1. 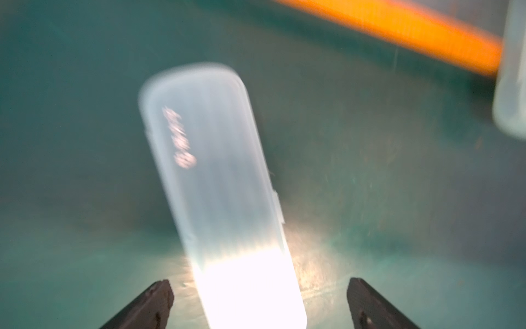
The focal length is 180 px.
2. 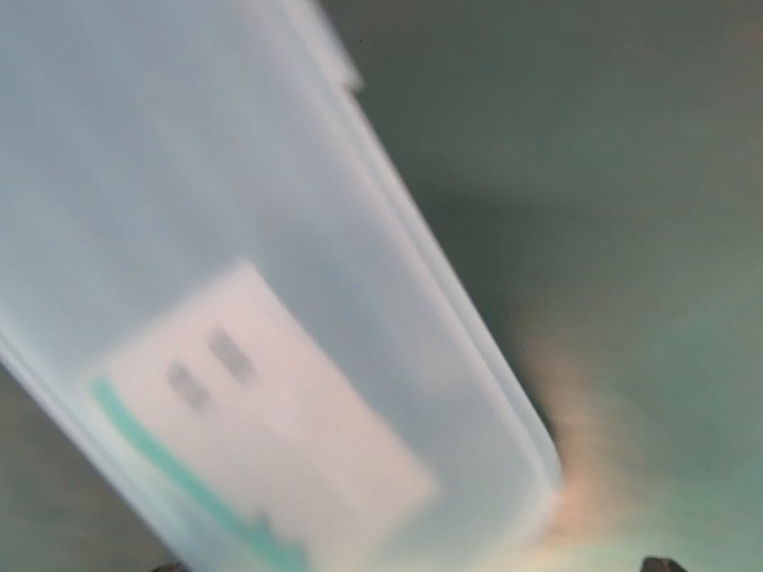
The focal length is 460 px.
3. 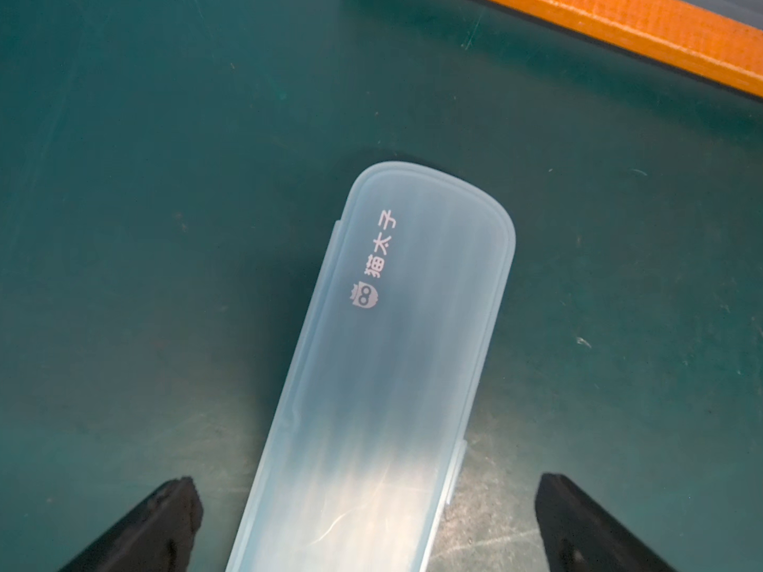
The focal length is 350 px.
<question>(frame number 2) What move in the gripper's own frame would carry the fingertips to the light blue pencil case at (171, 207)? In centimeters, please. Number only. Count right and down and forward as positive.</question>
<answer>[-5.0, -6.4, 2.8]</answer>
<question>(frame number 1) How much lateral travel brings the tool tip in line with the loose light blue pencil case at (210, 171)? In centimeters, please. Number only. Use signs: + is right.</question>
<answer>-4.0</answer>
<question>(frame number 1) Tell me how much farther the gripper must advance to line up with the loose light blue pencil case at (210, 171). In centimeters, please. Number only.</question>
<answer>7.2</answer>
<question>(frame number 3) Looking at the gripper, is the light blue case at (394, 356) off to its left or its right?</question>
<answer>right</answer>
